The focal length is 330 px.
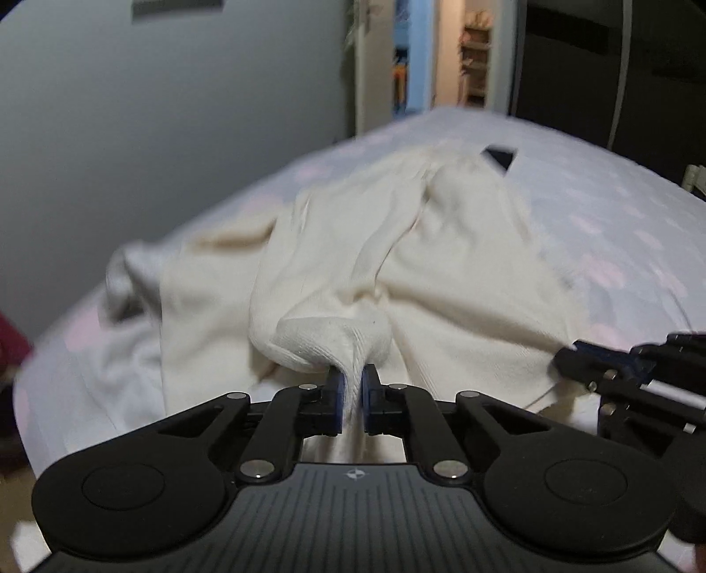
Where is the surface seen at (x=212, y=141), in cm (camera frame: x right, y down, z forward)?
(-64.3, -66.7, 121.9)

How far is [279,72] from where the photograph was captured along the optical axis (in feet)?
4.36

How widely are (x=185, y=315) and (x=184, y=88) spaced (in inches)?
49.46

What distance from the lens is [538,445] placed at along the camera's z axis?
6.1cm

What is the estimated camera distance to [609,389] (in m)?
0.14

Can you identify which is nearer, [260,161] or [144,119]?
[144,119]

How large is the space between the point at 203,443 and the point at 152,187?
135.2 centimetres

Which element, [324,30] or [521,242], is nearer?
[521,242]

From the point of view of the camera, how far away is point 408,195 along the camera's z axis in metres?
0.36

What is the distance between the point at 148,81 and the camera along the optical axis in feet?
2.71

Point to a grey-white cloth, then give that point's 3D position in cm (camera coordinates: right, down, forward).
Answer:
(119, 278), at (-23.9, -1.6, 26.5)

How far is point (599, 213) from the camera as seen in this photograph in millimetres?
493

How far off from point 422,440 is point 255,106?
1640 millimetres

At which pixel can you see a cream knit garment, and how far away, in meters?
(441, 265), 0.246 meters

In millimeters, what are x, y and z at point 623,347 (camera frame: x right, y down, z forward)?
(274, 55, 258)

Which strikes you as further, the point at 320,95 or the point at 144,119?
the point at 320,95

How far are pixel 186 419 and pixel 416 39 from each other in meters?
3.63

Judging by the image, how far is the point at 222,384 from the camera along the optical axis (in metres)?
0.19

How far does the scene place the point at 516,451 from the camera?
0.200 ft
